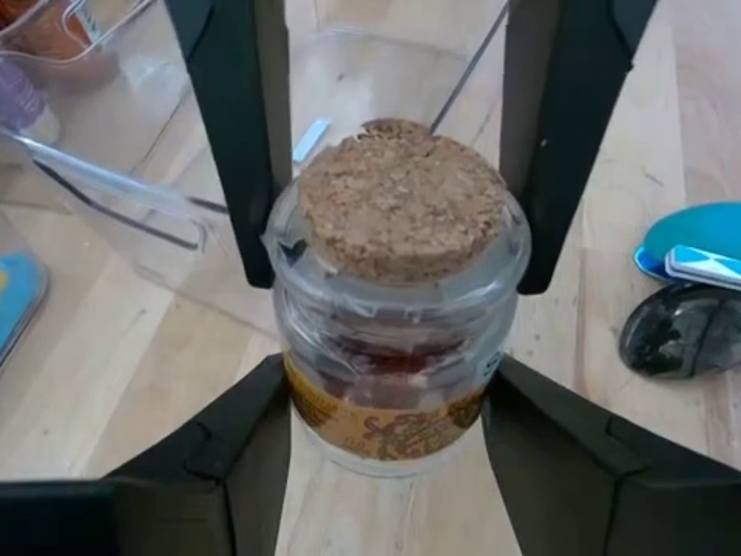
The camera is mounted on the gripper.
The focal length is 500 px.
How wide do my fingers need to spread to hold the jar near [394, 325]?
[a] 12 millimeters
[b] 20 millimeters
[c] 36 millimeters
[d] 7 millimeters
[c] 36 millimeters
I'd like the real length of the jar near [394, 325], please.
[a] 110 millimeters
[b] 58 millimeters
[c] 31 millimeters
[b] 58 millimeters
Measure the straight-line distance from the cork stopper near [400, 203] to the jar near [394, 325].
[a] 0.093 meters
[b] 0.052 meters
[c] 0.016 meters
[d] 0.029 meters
[c] 0.016 meters
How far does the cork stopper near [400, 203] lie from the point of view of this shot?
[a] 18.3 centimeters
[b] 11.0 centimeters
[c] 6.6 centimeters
[c] 6.6 centimeters
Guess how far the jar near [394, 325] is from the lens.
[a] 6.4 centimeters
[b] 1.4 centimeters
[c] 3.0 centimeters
[a] 6.4 centimeters
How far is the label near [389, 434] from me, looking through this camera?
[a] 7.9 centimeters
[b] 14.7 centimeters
[a] 7.9 centimeters
